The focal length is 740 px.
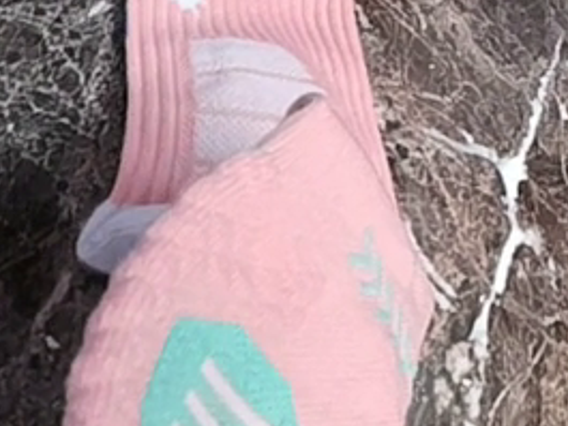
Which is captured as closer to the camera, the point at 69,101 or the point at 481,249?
the point at 69,101

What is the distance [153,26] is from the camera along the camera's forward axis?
21.7 centimetres

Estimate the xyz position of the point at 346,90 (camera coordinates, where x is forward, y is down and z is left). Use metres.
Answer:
(0.241, -0.040, -0.021)

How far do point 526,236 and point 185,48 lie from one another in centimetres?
14.4

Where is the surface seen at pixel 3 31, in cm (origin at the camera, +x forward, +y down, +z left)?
(19.8, -5.4, 7.9)

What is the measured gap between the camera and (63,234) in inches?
7.26

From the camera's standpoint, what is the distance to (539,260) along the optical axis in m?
0.270

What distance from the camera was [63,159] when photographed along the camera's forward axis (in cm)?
19.2

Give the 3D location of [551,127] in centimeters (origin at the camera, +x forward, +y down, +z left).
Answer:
(30.3, -3.8, -11.5)

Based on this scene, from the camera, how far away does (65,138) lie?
19.5cm

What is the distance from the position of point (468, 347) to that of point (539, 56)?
0.497 ft

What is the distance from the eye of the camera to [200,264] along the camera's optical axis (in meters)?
0.120

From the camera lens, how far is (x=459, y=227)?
25.4 cm

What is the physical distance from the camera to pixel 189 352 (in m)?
0.113

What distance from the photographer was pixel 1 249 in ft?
0.574

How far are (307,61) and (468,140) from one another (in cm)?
7.5

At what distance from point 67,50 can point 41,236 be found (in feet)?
0.193

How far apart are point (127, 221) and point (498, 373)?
137 mm
